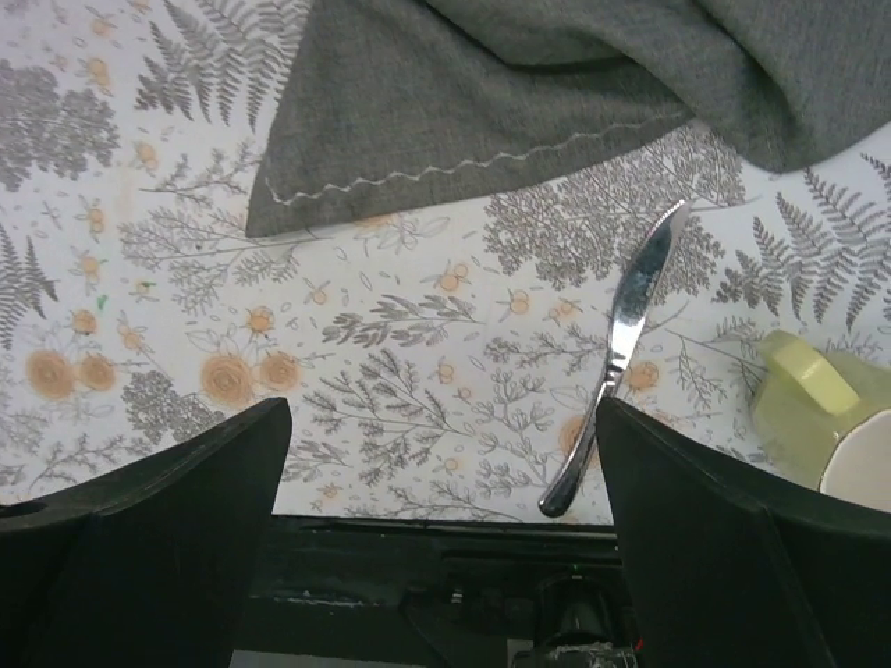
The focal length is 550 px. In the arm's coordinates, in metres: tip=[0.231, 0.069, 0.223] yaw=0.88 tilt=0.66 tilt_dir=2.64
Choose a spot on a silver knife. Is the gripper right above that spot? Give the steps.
Silver knife: pixel (620, 355)
Going straight down, the gripper lands at: (494, 297)
Error right in the picture ≈ 0.082 m
Error up in the picture ≈ -0.036 m
Picture right, in the arm's axes = (cos(yaw), sin(yaw)) = (cos(0.88), sin(0.88)) = (0.637, 0.771)
Picture up, in the arm's axes = (-sin(yaw), cos(yaw)) = (-0.771, 0.637)
Move = error right × picture right + error up × picture up = 0.082 × (0.637, 0.771) + (-0.036) × (-0.771, 0.637) = (0.080, 0.040) m
Target = tip + move = (0.231, 0.069) + (0.080, 0.040) = (0.311, 0.109) m
Distance to move = √(0.080² + 0.040²) = 0.089 m
Lined up (within 0.02 m)? 0.089 ≥ 0.02, so no
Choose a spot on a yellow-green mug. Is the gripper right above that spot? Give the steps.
Yellow-green mug: pixel (836, 433)
Going straight down, the gripper lands at: (494, 297)
Error right in the picture ≈ 0.161 m
Error up in the picture ≈ -0.042 m
Picture right, in the arm's axes = (cos(yaw), sin(yaw)) = (cos(0.88), sin(0.88)) = (0.637, 0.771)
Picture up, in the arm's axes = (-sin(yaw), cos(yaw)) = (-0.771, 0.637)
Move = error right × picture right + error up × picture up = 0.161 × (0.637, 0.771) + (-0.042) × (-0.771, 0.637) = (0.135, 0.097) m
Target = tip + move = (0.231, 0.069) + (0.135, 0.097) = (0.366, 0.166) m
Distance to move = √(0.135² + 0.097²) = 0.166 m
Lined up (within 0.02 m)? 0.166 ≥ 0.02, so no
